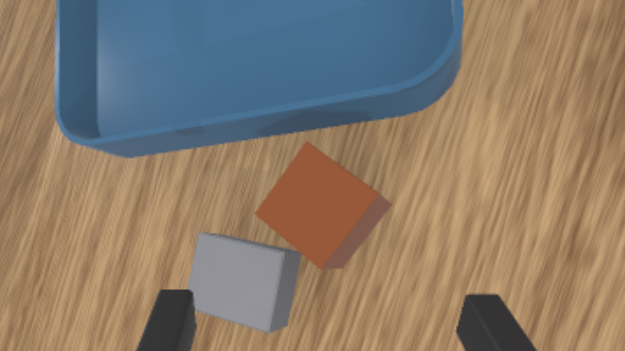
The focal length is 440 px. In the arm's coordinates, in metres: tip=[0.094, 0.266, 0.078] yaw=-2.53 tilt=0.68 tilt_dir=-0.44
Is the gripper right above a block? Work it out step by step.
Block: at (322, 209)
Spot straight below the gripper: (358, 296)
Offset right in the picture ≈ -0.007 m
Offset up in the picture ≈ 0.035 m
Picture right, in the arm's axes = (cos(yaw), sin(yaw)) = (cos(-2.53), sin(-2.53)) = (-0.819, -0.574)
Picture up, in the arm's axes = (-sin(yaw), cos(yaw)) = (0.574, -0.819)
Move = offset right * picture right + offset up * picture up = -0.007 * (-0.819, -0.574) + 0.035 * (0.574, -0.819) = (0.026, -0.025) m
Target = tip + move = (0.094, 0.266) + (0.026, -0.025) = (0.120, 0.241) m
Length of the move = sqrt(0.026^2 + (-0.025)^2) = 0.036 m
Lined up (within 0.02 m)? 0.036 >= 0.02, so no
